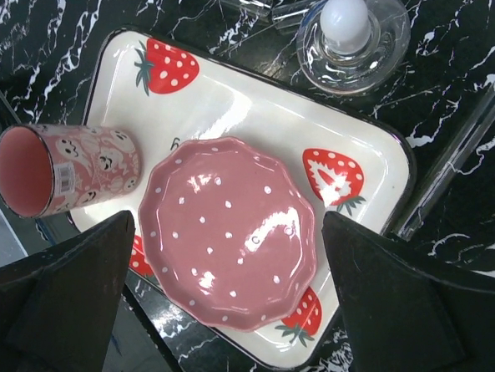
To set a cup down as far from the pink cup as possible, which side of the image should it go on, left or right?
Right

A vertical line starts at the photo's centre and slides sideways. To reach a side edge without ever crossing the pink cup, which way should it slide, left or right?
Right

